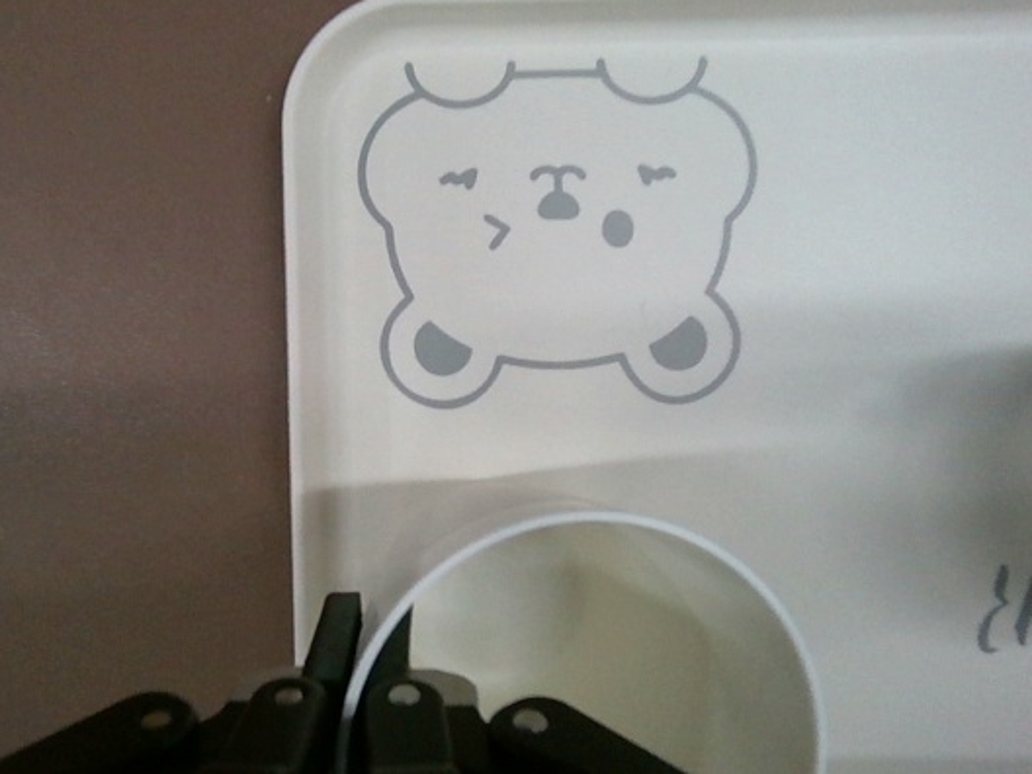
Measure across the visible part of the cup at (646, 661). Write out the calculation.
Physical span ≈ 8.5 cm
Opposite edges: (358, 658), (809, 664)
Span in pixels = √((809 − 358)² + (664 − 658)²) = 451 px
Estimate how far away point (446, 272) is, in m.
0.20
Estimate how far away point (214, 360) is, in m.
0.20
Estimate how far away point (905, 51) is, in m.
0.19
